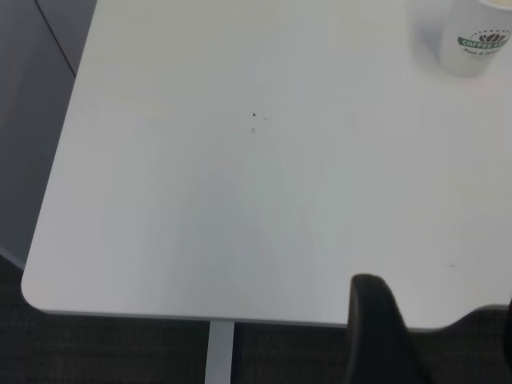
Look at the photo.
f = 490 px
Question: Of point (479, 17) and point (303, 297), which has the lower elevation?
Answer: Point (303, 297).

